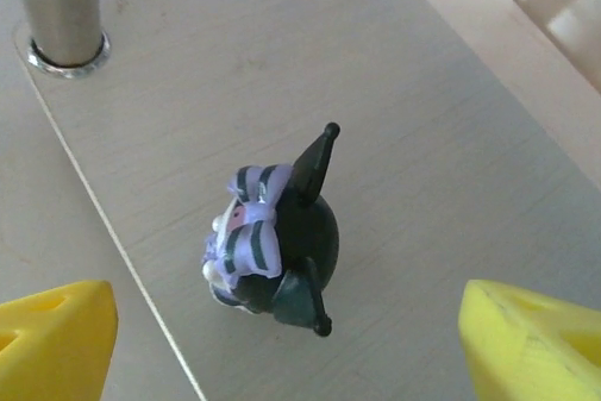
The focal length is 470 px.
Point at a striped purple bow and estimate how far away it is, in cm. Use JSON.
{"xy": [245, 243], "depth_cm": 11.0}
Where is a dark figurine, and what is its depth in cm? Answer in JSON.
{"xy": [269, 261], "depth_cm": 10.8}
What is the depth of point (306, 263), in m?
0.113
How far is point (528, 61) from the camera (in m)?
0.355
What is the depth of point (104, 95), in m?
0.181
